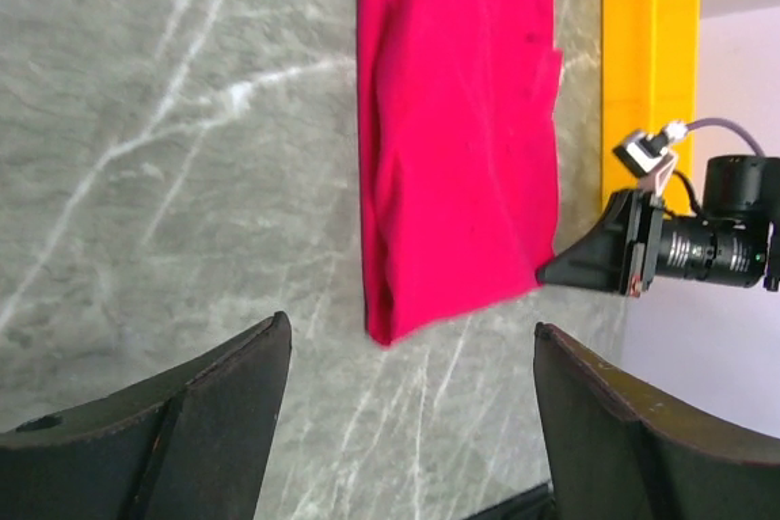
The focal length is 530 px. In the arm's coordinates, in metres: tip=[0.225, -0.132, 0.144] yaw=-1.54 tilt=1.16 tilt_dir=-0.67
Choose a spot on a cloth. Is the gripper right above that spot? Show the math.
Cloth: at (459, 60)
Where the gripper would land: (157, 287)
Gap right in the image ≈ 0.201 m
Gap up in the image ≈ 0.137 m
Image right, in the arm's axes = (cos(yaw), sin(yaw)) = (cos(-1.54), sin(-1.54)) = (0.031, -1.000)
Image up, in the arm's axes = (-sin(yaw), cos(yaw)) = (1.000, 0.031)
Move = gap right × image right + gap up × image up = 0.201 × (0.031, -1.000) + 0.137 × (1.000, 0.031) = (0.143, -0.197) m
New position = tip + move = (0.225, -0.132) + (0.143, -0.197) = (0.368, -0.329) m
Length of the move = √(0.143² + (-0.197)²) = 0.243 m
Lined up (within 0.02 m)? 0.243 ≥ 0.02, so no
